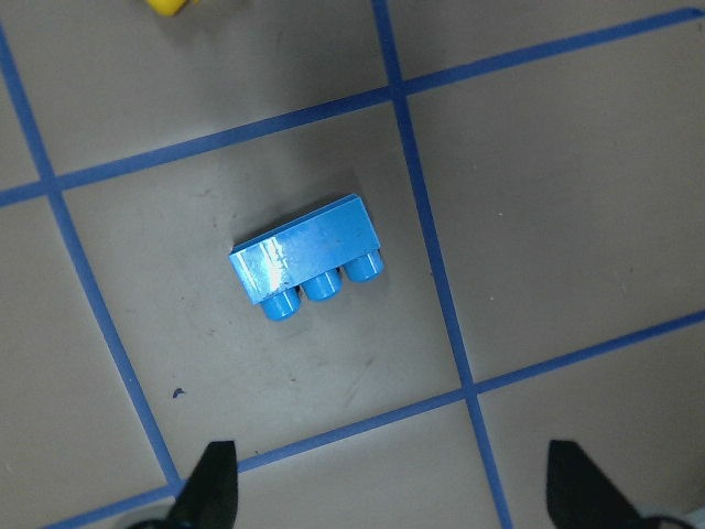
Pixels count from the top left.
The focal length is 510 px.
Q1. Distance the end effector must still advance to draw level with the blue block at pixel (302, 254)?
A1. The blue block at pixel (302, 254) is 0.183m ahead.

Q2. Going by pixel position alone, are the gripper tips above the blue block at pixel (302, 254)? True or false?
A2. False.

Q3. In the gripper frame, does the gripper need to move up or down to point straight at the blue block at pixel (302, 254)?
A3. It's up in the gripper's frame.

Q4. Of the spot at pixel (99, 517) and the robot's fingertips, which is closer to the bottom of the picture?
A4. The spot at pixel (99, 517) is closer to the bottom edge than the robot's fingertips.

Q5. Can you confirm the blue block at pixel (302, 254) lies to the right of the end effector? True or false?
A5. False

